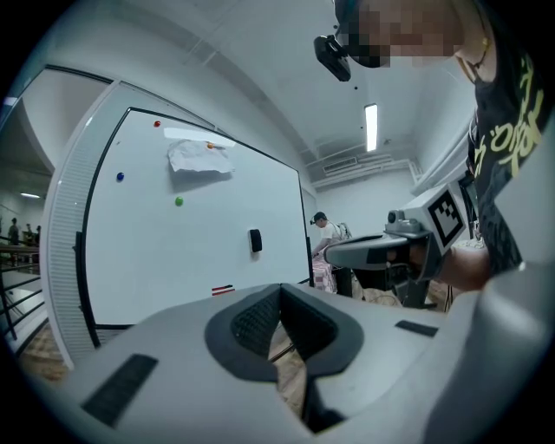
Q1. What's the z-distance of point (212, 142) from the camera?
1. 1012 millimeters 2. 564 millimeters
A1. 2

Q2. Camera distance of point (168, 231)?
1. 370 millimeters 2. 1586 millimeters 3. 766 millimeters
A2. 1

Q3. Checking: how far is point (307, 270) from my camera right now?
1. 89 millimeters 2. 187 millimeters 3. 396 millimeters 4. 835 millimeters
A3. 4

